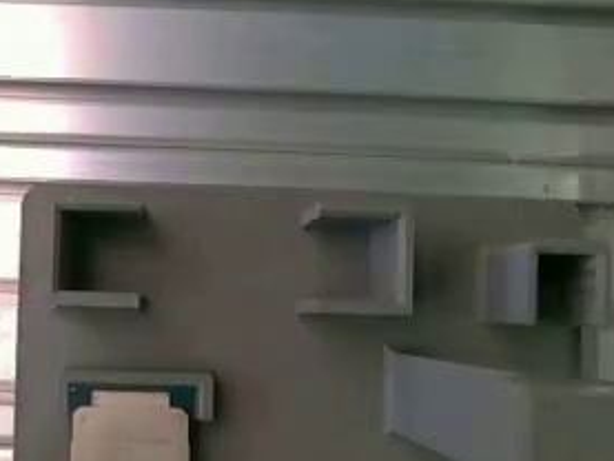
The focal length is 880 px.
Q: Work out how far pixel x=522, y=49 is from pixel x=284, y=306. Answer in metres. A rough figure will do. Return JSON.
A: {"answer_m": 0.14}
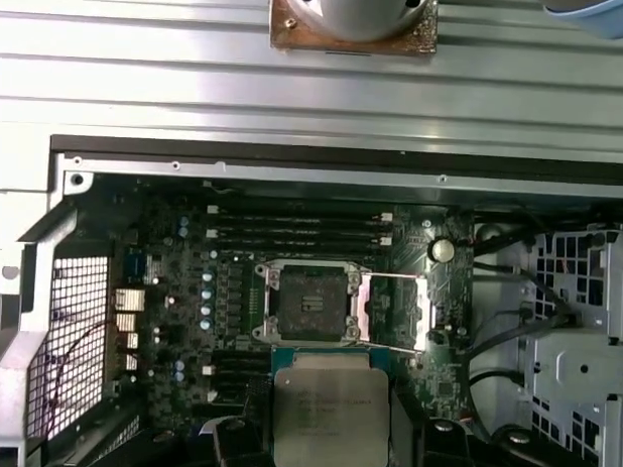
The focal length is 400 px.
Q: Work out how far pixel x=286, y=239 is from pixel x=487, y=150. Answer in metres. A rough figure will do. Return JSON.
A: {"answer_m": 0.21}
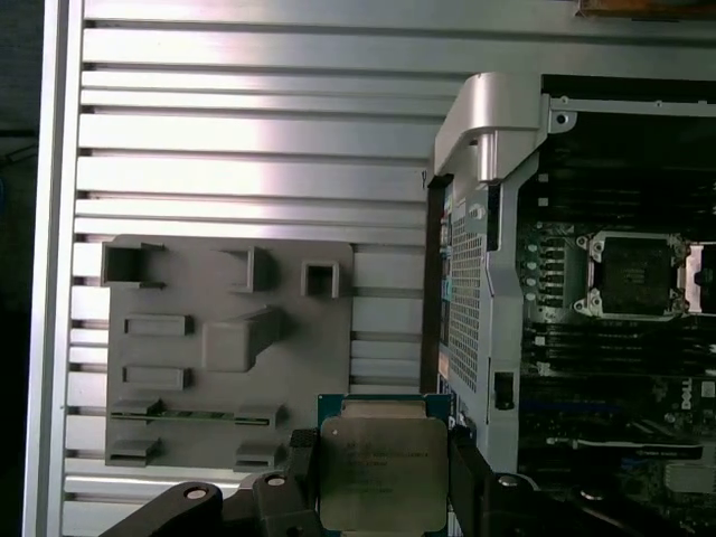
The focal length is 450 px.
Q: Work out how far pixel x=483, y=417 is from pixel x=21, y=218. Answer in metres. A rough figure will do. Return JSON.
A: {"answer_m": 1.47}
